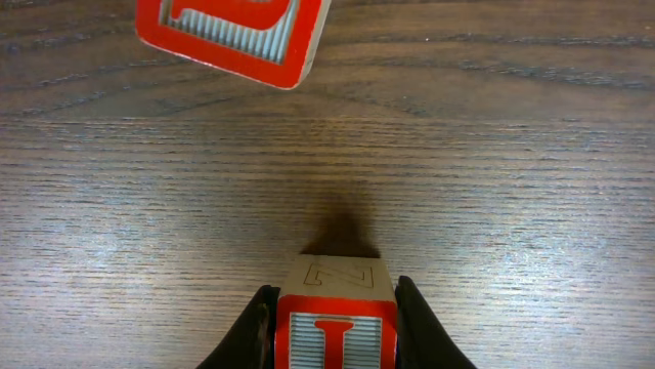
### What's the range from the camera to the surface at 542,60 in centimetres? Number only.
8.6

### Distance of the surface at 575,83 from the lens in centimetres? Number only.
8.8

### need distance the surface at 24,272 to the surface at 575,83
In centimetres, please. Number only.
18.8

### camera to the surface at 160,237 distance pls
In centimetres, please. Number only.
11.1

### What's the z-distance of the surface at 487,265 from the camera in centimetres? Number only.
11.1

